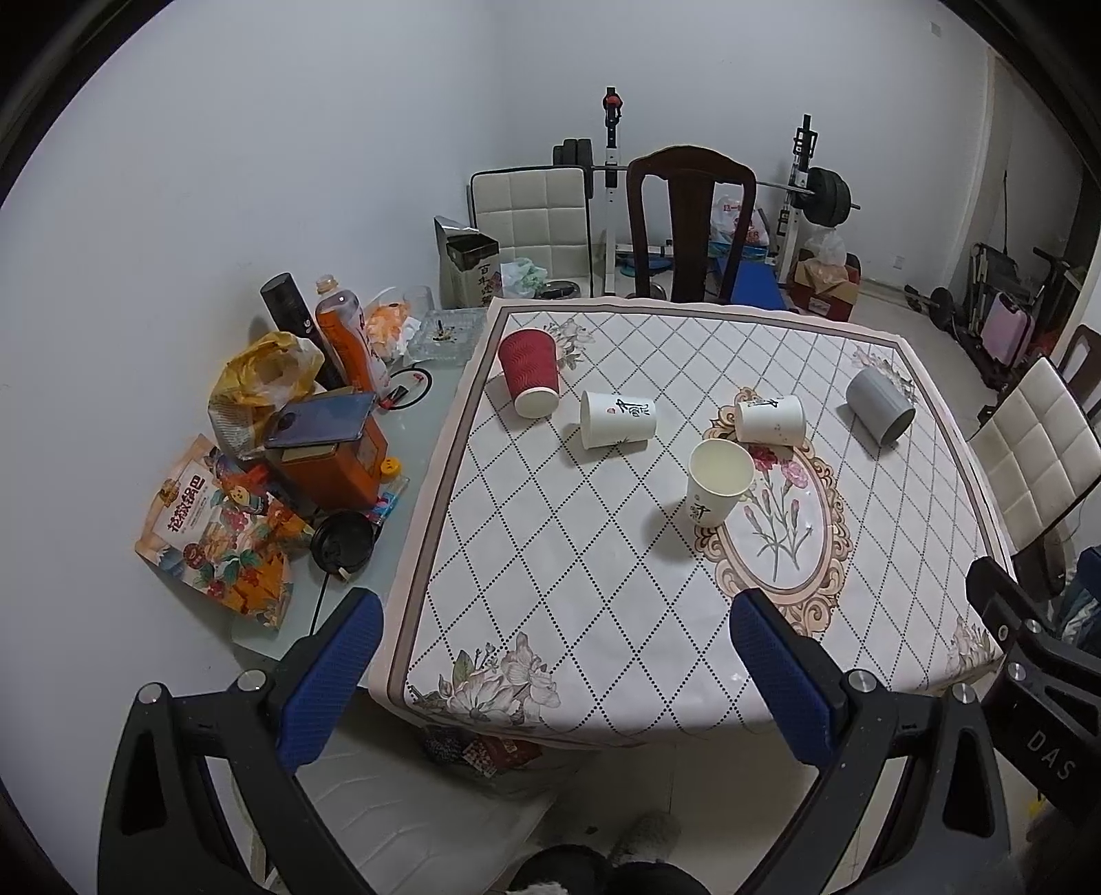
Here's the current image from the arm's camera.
Question: Which lies at the greater depth: the red cup near (529,352) or the white cup near (720,467)?
Answer: the red cup

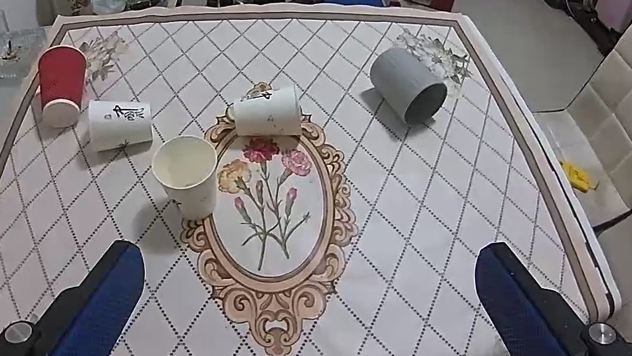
Question: Which lies at the greater depth: the white cup near (184,164) or the red cup near (62,65)?
Answer: the red cup

